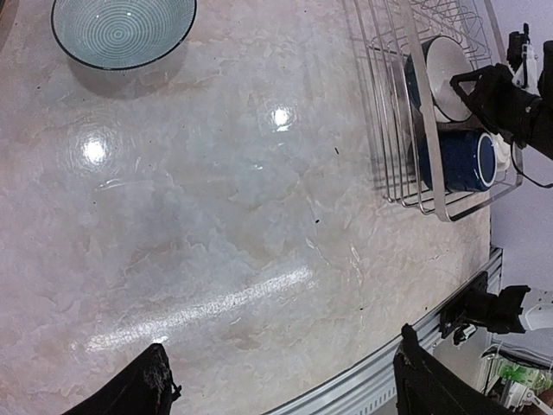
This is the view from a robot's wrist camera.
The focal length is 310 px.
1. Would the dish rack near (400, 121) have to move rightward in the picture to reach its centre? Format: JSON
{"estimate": "no"}
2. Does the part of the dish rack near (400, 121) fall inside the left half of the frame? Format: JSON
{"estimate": "no"}
